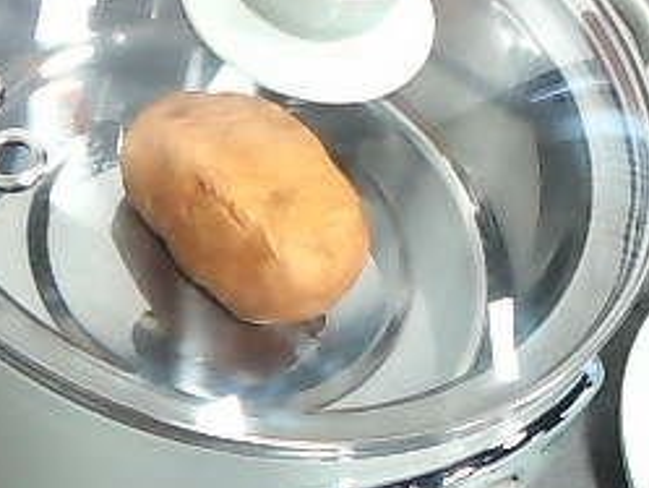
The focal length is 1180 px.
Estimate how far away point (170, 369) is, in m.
0.400
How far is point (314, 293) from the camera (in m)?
0.374
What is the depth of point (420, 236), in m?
0.455
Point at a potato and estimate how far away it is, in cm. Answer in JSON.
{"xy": [238, 189], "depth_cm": 37.0}
